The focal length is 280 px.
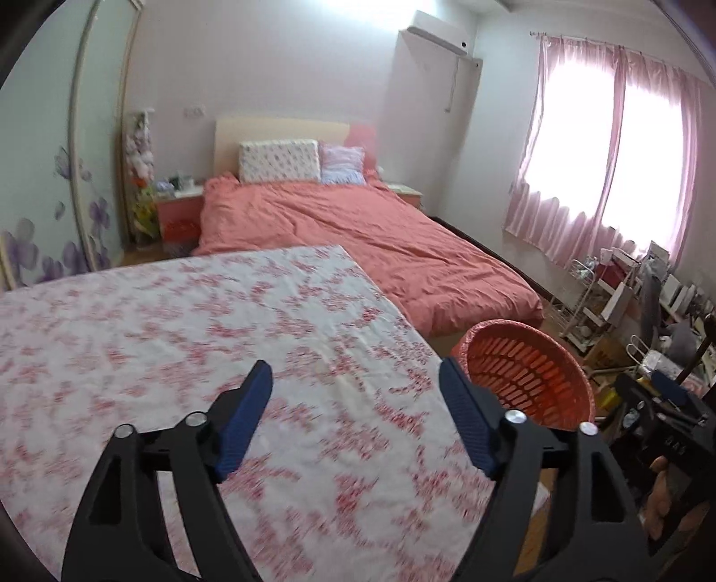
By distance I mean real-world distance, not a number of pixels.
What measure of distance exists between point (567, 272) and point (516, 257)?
62.7cm

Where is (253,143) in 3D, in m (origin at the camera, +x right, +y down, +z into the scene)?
(-0.819, -1.185, 1.864)

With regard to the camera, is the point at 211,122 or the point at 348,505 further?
the point at 211,122

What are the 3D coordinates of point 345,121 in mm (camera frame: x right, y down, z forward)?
(-105, -1616, 2261)

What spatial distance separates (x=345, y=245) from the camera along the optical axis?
124.8cm

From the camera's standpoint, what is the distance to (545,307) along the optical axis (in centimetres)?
203.6

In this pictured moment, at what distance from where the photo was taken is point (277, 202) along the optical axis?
64.91 inches

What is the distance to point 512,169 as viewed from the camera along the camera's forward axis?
2297mm

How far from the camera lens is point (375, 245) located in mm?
1299

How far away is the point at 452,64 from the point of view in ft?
7.30

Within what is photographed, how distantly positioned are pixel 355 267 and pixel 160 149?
229.3 cm

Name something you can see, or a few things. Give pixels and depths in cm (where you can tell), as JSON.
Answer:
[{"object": "flowered tablecloth", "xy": [179, 340], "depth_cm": 29.6}, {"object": "flower-printed wardrobe door", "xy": [54, 188]}, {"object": "basket", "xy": [528, 372], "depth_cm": 47.0}, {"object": "nightstand", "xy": [179, 215], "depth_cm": 173.1}]

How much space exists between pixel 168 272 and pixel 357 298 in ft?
1.13

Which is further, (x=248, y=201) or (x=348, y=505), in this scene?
(x=248, y=201)

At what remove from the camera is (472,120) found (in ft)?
8.44

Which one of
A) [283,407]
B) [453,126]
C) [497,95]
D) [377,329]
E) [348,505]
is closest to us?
[348,505]

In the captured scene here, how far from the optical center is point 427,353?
35.9cm

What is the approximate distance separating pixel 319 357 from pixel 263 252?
28.7 cm
